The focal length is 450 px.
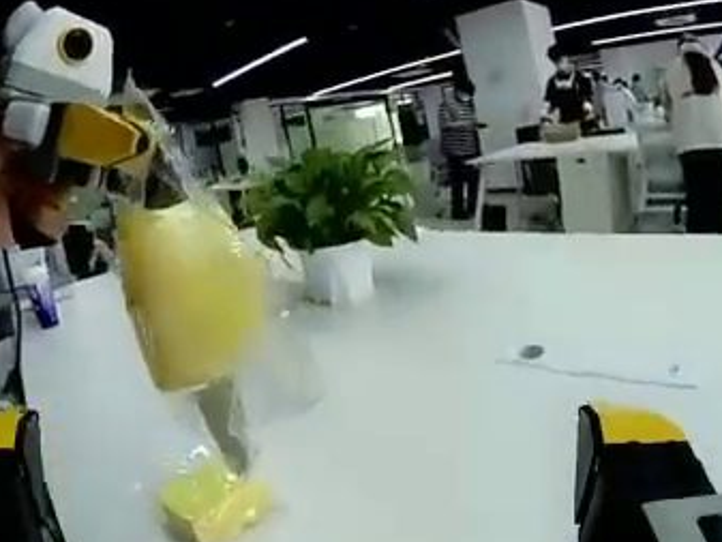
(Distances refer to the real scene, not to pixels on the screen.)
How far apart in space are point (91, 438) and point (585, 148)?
123.33 inches

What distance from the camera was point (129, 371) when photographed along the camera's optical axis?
2.453 ft

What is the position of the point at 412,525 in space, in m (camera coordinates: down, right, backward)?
(0.231, 0.051, -0.360)

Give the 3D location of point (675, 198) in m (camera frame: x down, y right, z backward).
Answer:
(-0.405, 2.129, -2.467)

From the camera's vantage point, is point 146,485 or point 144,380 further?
point 144,380

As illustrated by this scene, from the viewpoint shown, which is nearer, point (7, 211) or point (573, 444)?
point (7, 211)

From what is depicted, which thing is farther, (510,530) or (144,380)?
(144,380)

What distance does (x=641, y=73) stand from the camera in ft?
16.391

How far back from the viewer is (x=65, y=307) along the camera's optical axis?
1.228 m

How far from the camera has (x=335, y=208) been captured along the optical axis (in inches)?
33.39

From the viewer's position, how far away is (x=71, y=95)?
225 mm

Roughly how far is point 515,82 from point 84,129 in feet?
17.778

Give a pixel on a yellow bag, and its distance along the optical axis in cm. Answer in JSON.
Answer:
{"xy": [189, 285], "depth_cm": 13.8}

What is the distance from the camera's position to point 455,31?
517.4 centimetres

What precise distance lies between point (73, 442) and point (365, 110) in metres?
5.667

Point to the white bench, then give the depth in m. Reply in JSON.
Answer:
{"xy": [478, 440], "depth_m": 0.466}

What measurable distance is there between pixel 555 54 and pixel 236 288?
181.65 inches

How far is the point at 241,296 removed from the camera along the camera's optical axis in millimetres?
147

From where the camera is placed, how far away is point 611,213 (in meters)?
2.751
